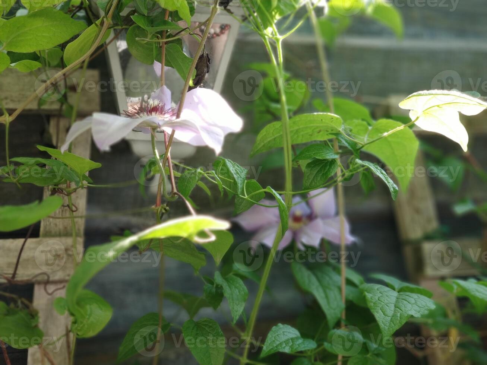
- the petal with pink tint at (210,110) depth estimate: 43.8 centimetres
- distance from camera to the flower petal at (196,133): 42.5 centimetres
- the blurred pink flower at (161,117) distance from viewpoint: 45.4 centimetres
- distance from the blurred pink flower at (161,117) to the petal with pink tint at (210,110): 3.8 centimetres
